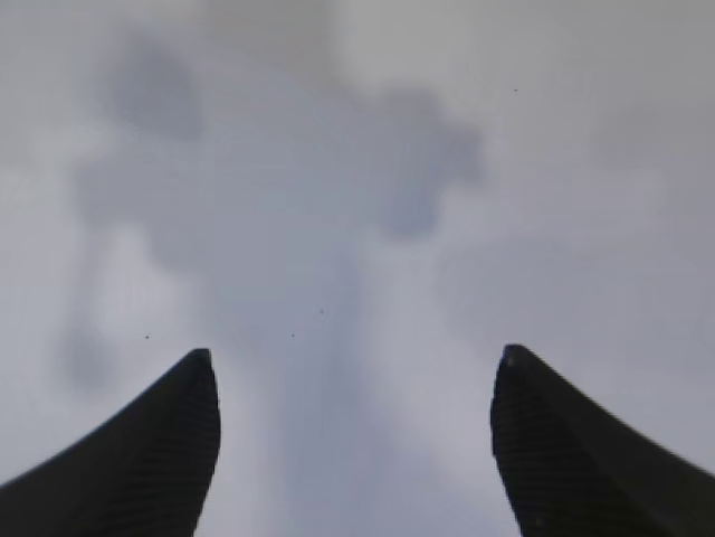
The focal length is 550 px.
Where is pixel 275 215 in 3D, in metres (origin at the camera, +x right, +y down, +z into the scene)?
(-0.035, -0.013, 0.226)

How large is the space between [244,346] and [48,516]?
16.7 centimetres

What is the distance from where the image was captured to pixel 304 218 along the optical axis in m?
0.229

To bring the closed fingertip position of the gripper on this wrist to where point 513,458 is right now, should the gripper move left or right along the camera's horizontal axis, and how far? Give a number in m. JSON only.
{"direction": "right", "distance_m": 0.031}

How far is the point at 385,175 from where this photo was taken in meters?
0.236

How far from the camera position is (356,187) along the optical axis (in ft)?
0.766

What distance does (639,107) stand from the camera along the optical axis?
0.868 ft

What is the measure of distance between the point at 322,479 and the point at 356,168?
0.137 m

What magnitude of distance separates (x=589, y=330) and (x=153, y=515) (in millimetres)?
236

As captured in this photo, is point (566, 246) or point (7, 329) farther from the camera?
point (566, 246)

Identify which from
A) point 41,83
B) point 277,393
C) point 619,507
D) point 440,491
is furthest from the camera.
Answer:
point 440,491

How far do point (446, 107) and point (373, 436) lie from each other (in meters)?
0.150

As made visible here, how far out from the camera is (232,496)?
0.234m

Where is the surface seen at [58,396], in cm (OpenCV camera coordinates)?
(-11.6, 5.7, 21.2)

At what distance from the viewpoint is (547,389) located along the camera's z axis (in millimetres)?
97

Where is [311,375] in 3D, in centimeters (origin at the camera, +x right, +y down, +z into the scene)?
(-2.1, 5.5, 23.7)

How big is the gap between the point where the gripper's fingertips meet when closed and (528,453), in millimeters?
40

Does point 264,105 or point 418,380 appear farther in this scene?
point 418,380

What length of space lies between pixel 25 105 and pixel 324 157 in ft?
0.362

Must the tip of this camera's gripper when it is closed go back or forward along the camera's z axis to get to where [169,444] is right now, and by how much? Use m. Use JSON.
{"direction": "back", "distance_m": 0.032}

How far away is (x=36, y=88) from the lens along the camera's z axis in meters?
0.199

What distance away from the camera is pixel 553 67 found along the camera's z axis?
0.823 ft

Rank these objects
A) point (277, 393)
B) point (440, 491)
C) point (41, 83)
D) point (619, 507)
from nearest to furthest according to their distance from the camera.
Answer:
point (619, 507)
point (41, 83)
point (277, 393)
point (440, 491)

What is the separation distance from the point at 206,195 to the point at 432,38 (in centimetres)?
11.6

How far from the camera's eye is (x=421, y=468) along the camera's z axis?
0.256 m

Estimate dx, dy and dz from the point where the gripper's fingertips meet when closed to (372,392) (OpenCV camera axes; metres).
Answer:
(0.007, 0.039, 0.124)

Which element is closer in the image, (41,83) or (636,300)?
(41,83)
